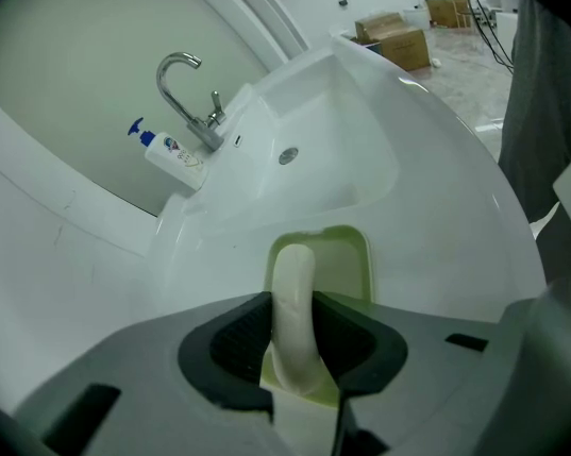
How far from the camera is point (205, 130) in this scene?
0.366 meters

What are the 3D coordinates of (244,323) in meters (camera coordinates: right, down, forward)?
(-0.020, 0.047, 0.072)

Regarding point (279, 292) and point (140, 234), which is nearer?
point (279, 292)

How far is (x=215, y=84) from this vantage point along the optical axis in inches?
23.93

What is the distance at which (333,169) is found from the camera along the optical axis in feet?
1.085

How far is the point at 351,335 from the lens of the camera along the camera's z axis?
0.064 m

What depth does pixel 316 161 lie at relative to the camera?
369 mm

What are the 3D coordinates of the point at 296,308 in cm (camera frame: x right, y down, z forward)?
(0.6, 5.0, 9.3)

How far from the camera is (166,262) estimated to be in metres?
0.300

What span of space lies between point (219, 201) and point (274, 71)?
701mm

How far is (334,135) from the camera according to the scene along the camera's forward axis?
367mm

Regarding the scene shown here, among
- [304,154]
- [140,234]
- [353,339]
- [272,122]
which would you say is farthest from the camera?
[272,122]

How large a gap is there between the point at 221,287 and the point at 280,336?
0.142 metres

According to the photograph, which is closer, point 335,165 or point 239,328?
point 239,328

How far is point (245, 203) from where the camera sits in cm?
38.6

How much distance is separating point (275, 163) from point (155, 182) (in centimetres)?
40.5

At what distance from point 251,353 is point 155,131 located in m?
0.687

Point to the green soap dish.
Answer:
[345, 262]
